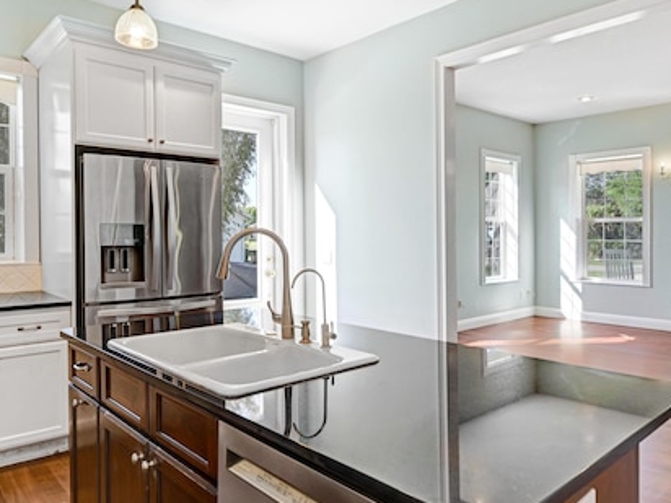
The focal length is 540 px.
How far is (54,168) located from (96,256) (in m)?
0.60

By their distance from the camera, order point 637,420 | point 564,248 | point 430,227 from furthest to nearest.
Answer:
1. point 564,248
2. point 430,227
3. point 637,420

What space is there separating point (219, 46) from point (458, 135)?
3376 mm

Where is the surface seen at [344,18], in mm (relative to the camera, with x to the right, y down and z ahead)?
(61, -1664, 3828)

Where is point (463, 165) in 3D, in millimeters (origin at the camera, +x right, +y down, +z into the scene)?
(1563, -1064, 6665)

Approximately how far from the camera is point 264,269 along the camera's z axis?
15.1 ft

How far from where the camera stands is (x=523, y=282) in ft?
24.9

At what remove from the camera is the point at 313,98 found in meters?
4.65

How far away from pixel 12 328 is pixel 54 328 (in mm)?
213

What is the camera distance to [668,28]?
163 inches

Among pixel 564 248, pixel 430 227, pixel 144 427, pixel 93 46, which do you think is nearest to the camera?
pixel 144 427

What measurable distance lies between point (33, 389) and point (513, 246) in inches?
242

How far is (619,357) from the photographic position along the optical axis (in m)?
5.29

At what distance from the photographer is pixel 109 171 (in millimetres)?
3038

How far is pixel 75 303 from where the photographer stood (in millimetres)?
2978

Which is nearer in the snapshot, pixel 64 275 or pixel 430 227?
pixel 64 275

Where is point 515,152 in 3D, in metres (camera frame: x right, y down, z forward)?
(2.44, -1.35, 7.40)

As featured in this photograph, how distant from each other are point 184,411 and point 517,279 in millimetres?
6763

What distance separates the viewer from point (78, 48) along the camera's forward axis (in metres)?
2.92

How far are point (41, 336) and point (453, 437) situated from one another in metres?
2.64

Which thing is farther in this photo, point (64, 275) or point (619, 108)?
point (619, 108)

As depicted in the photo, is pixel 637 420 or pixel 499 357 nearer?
pixel 637 420

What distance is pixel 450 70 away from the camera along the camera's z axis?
371 cm
